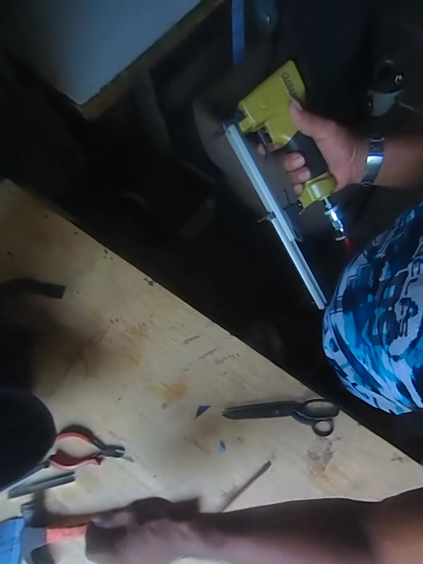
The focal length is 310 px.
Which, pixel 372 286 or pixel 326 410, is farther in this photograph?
pixel 326 410

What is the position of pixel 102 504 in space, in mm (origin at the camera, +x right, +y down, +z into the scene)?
(-179, 366, 474)

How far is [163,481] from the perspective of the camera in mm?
472

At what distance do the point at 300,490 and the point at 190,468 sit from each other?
0.603 ft

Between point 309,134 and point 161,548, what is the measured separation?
54.5 cm

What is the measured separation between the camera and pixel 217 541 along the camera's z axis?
0.998ft

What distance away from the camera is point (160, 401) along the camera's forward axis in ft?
1.719

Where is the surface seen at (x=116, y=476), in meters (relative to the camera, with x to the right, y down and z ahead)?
(-0.158, 0.327, 0.486)

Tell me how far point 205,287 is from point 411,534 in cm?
145.4

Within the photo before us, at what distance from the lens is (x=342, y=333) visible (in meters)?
0.410

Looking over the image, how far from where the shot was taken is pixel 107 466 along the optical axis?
0.492 m

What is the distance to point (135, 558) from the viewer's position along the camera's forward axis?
12.37 inches

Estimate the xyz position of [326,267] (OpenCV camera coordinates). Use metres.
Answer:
(0.448, -0.049, 1.171)

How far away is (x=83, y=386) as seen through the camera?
553 millimetres

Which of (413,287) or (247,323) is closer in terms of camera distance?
(413,287)

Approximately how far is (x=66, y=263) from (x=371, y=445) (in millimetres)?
665

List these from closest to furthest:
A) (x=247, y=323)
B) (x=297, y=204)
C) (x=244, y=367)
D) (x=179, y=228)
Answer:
(x=297, y=204) → (x=244, y=367) → (x=247, y=323) → (x=179, y=228)

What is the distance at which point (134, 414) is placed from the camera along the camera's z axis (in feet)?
1.714

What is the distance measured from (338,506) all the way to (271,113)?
49.5 cm

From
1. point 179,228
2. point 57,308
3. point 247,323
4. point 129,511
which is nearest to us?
point 129,511

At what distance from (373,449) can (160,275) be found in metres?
1.283

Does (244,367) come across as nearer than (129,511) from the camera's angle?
No

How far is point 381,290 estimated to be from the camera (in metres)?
0.317
